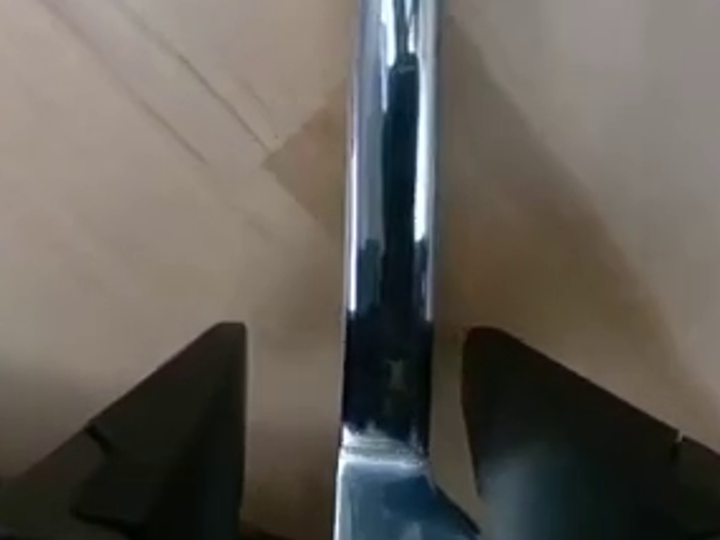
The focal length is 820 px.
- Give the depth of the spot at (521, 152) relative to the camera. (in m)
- Its depth is about 0.116m.
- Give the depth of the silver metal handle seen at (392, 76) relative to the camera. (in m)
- Its depth is about 0.102m.
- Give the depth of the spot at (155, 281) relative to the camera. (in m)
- Its depth is about 0.115m.
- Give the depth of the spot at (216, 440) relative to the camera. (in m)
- Its depth is about 0.081m.
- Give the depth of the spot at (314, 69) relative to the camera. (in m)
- Its depth is about 0.111m.
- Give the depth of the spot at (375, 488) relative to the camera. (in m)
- Its depth is about 0.107m.
